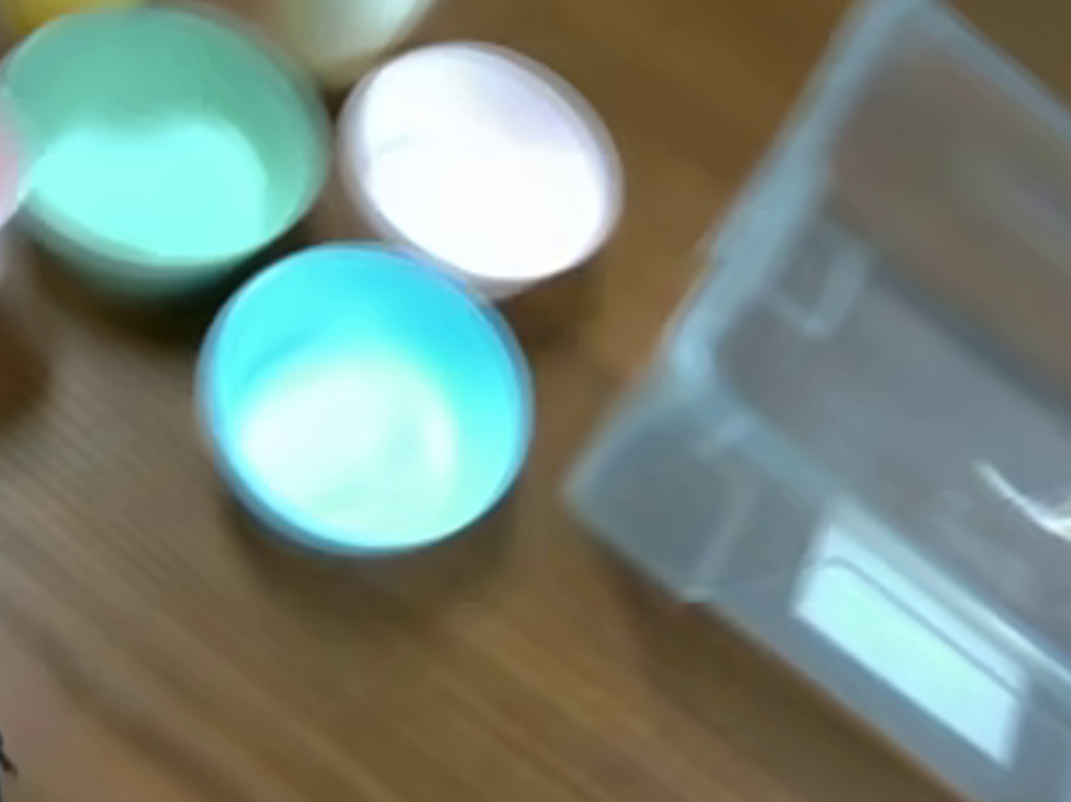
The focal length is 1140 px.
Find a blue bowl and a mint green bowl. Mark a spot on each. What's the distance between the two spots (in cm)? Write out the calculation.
Blue bowl: at (365, 390), depth ≈ 45.9 cm
Mint green bowl: at (166, 110), depth ≈ 48.2 cm
Gap across the image ≈ 14.8 cm
Depth gap = 48.2 - 45.9 = 2.3 cm
Total distance = sqrt(gap across the image^2 + depth gap^2) = sqrt(14.8^2 + 2.3^2) = 15.0 cm
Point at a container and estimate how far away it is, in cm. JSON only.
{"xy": [1006, 457], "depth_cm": 59.7}
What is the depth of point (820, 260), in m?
0.605
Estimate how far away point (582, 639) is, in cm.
45.4
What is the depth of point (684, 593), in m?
0.482
